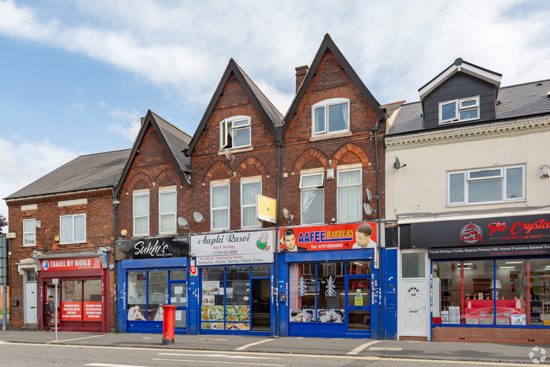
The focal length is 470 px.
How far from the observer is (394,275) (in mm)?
15766

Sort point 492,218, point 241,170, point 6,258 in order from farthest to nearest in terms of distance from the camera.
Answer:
point 6,258 → point 241,170 → point 492,218

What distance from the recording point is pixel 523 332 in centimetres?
1416

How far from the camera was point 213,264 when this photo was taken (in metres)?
18.8

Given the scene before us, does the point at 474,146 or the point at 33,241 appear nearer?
the point at 474,146

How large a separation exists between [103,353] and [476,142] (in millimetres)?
13268

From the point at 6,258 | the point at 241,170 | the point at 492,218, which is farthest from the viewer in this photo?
the point at 6,258

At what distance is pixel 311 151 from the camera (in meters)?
17.8

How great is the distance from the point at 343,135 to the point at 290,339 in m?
7.44

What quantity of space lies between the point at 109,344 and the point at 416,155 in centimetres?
1229

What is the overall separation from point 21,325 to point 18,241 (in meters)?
4.03

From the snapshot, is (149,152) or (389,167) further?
(149,152)

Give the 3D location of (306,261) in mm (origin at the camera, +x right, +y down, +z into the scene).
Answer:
(1154, 2834, 17125)

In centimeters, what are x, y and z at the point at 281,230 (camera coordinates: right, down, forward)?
(23, 176, 1766)

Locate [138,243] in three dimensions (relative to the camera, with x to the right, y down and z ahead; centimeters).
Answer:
(-588, 258, 2034)

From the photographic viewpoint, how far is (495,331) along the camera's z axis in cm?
1450

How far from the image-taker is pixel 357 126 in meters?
17.1

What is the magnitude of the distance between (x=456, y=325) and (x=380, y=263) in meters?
3.01

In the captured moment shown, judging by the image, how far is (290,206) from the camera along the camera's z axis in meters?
17.8

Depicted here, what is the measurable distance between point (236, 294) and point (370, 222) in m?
6.11

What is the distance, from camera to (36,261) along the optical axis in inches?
880

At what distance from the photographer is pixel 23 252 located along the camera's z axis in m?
23.1

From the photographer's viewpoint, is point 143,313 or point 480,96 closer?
point 480,96
